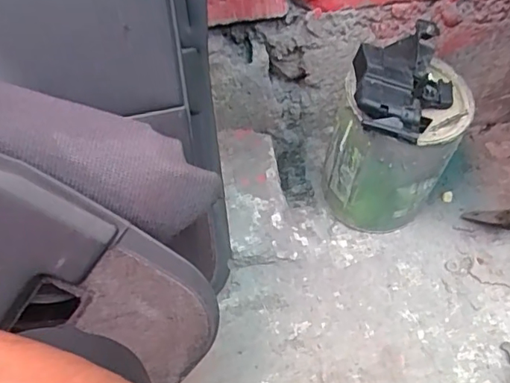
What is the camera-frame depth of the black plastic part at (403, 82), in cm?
64.3
